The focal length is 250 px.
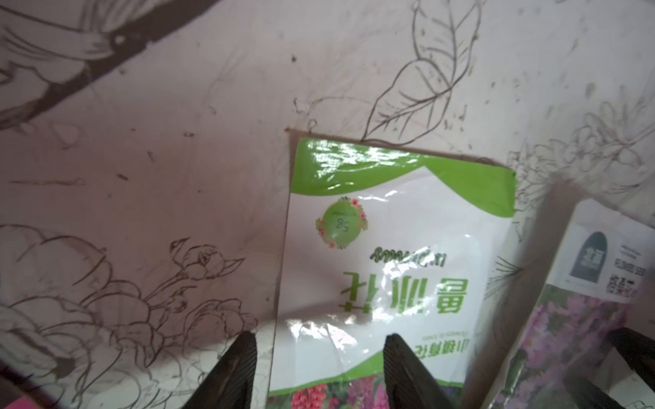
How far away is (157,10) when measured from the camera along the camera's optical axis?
7.3cm

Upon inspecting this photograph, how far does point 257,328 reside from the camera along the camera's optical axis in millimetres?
106

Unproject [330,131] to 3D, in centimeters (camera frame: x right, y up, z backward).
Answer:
(0.1, 2.5, -9.5)

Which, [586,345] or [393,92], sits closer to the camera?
[393,92]

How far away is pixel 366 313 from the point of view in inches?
4.42

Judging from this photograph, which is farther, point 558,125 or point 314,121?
point 558,125

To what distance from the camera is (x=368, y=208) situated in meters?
0.103

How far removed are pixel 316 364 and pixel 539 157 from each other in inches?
5.42

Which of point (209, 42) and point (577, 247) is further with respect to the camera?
point (577, 247)

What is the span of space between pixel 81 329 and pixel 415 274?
0.130 metres

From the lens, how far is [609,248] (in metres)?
0.142

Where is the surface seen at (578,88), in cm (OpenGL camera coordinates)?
(11.6, 5.0, -11.9)

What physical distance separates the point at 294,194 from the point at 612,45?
0.520 ft

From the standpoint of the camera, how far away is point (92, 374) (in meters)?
0.093

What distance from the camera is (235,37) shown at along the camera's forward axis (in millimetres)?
80

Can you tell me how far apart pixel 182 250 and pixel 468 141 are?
12.2cm

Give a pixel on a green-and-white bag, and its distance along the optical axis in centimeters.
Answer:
(395, 255), 11.0 centimeters

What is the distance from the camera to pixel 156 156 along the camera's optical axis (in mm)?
82
